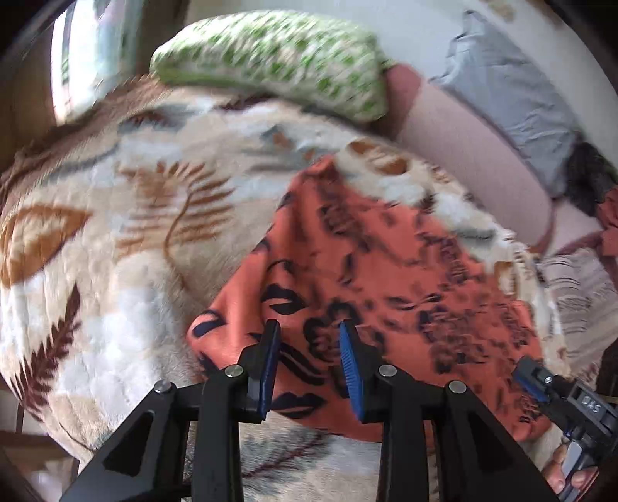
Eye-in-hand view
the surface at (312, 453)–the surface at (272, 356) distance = 0.107 meters.
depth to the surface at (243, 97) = 0.369 meters.
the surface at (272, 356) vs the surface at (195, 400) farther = The surface at (272, 356).
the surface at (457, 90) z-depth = 0.446 meters.
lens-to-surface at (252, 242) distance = 0.206 meters.
